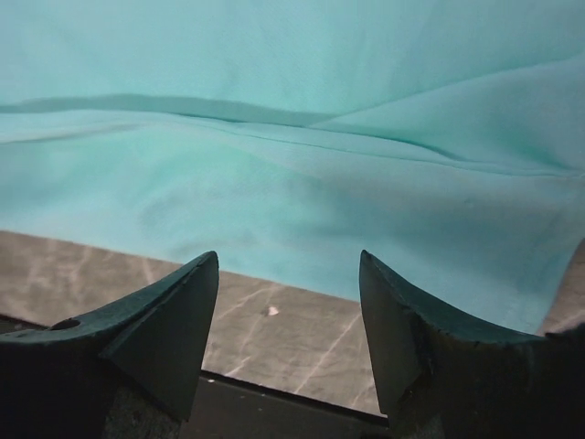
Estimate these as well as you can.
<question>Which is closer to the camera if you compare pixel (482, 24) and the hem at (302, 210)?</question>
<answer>pixel (482, 24)</answer>
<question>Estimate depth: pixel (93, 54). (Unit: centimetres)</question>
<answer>~19.3 cm</answer>
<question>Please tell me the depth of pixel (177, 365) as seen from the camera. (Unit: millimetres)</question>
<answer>~101 mm</answer>
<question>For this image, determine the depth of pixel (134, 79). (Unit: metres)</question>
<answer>~0.193 m</answer>
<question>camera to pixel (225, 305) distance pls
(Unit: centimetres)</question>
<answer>~24.4 cm</answer>
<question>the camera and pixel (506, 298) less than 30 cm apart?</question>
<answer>yes</answer>
